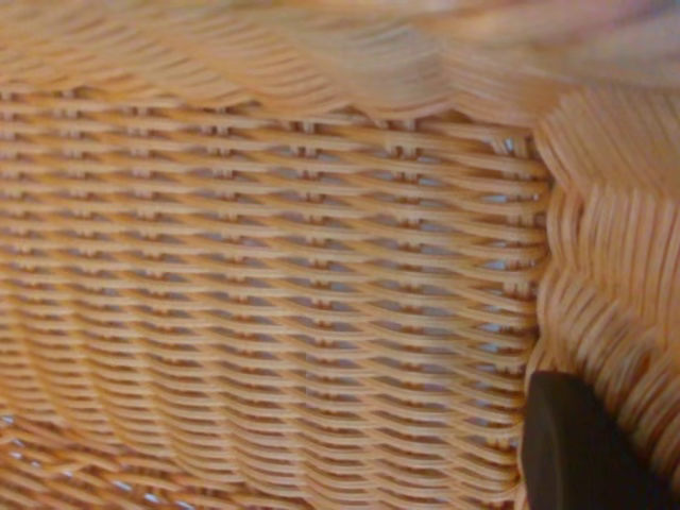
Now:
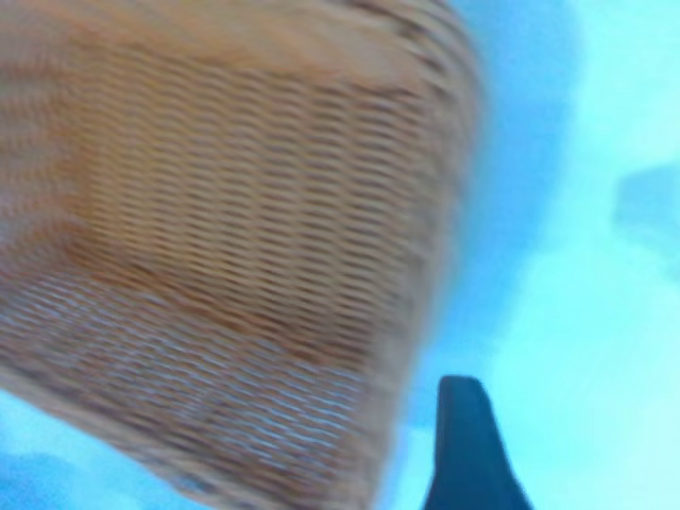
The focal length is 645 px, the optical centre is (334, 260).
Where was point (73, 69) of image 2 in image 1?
out of view
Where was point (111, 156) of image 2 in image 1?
out of view
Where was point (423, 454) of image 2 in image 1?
out of view
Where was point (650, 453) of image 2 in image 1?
out of view
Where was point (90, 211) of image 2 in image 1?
out of view
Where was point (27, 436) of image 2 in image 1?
out of view
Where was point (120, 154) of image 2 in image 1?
out of view
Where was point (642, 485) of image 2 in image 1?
out of view
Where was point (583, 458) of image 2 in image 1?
out of view
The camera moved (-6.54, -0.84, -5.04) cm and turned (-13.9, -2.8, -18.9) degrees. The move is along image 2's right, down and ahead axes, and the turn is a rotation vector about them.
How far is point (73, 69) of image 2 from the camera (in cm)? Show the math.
In image 1: out of view, so can't triangulate
Depth: about 31.0 cm
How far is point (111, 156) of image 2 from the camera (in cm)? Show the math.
In image 1: out of view, so can't triangulate
Depth: about 33.4 cm
